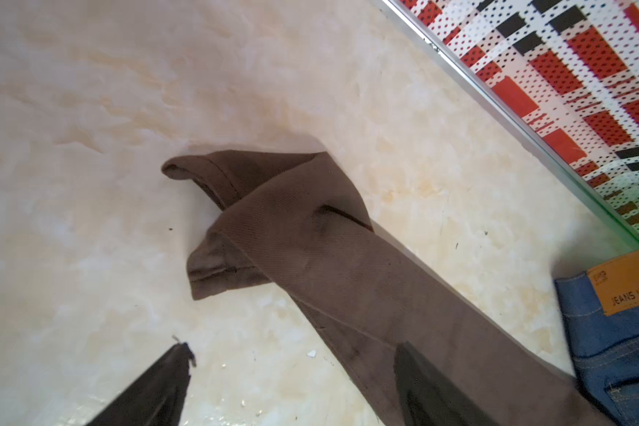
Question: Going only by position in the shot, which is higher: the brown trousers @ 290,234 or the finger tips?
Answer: the brown trousers @ 290,234

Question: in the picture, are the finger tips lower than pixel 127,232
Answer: yes

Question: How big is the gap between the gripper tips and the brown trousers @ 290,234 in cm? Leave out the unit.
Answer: 8.4

